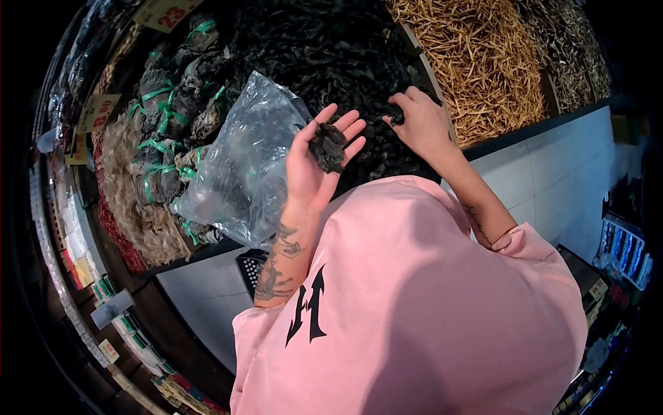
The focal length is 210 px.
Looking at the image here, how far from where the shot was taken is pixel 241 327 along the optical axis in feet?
0.94

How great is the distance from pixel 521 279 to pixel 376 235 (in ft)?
0.61

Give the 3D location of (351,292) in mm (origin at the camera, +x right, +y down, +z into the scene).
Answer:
(15, 91, 205)

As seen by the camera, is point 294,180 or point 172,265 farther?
point 172,265

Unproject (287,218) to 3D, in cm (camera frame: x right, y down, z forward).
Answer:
(-6.8, 1.9, 28.6)

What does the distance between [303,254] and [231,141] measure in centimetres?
22.7

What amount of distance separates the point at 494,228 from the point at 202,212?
0.60 metres

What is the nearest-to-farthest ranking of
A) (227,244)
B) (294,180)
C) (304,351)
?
(304,351)
(294,180)
(227,244)

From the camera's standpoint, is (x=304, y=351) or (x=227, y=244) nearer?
(x=304, y=351)

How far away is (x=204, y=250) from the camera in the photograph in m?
0.57

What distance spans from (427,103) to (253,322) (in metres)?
0.44

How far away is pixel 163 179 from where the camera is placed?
1.307ft

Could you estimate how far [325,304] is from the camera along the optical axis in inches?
7.77

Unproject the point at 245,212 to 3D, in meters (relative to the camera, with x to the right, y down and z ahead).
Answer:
(-0.207, 0.019, 0.447)

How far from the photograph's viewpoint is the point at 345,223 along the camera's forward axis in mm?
310

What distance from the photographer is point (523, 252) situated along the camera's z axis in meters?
0.20

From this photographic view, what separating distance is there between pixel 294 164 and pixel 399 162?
0.27m

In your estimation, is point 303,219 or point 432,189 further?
point 432,189

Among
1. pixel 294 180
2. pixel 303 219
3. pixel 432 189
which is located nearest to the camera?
pixel 294 180

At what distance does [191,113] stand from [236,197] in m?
0.21

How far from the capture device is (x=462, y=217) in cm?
38.3

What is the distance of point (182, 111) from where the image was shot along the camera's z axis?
1.027ft

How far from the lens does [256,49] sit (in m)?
0.33
